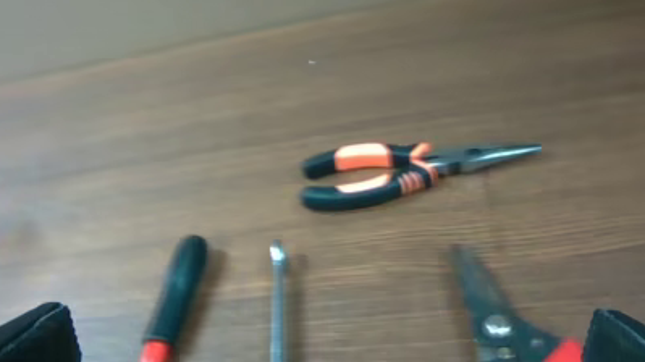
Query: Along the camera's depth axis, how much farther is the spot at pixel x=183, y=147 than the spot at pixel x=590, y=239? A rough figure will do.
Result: 17 cm
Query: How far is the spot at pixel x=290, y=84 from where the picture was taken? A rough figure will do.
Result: 50 cm
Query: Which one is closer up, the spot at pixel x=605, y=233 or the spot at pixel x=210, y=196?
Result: the spot at pixel x=605, y=233
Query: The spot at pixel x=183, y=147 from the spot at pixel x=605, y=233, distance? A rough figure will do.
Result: 33 cm
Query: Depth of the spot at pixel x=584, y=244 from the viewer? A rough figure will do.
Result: 29 cm
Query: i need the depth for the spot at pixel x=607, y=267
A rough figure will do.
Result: 28 cm
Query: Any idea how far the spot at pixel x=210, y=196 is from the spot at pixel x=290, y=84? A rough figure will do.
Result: 16 cm
